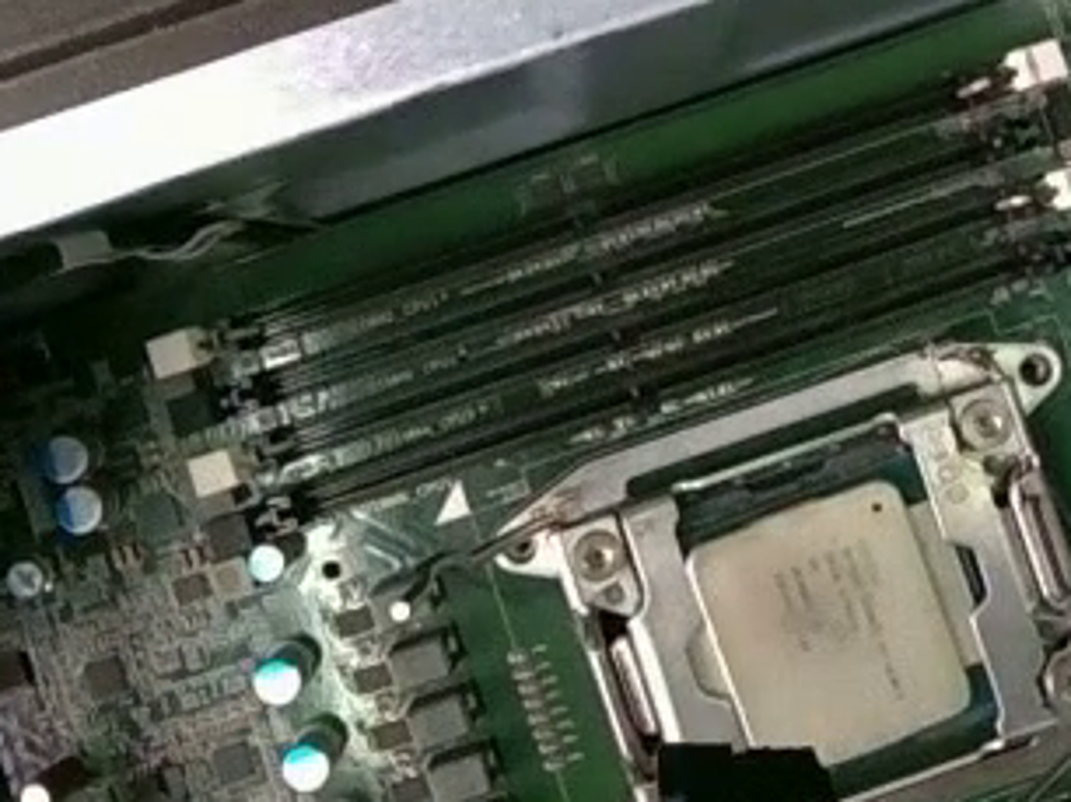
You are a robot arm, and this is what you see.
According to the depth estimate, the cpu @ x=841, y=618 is 23.1cm from the camera.
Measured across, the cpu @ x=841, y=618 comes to 3.9cm.
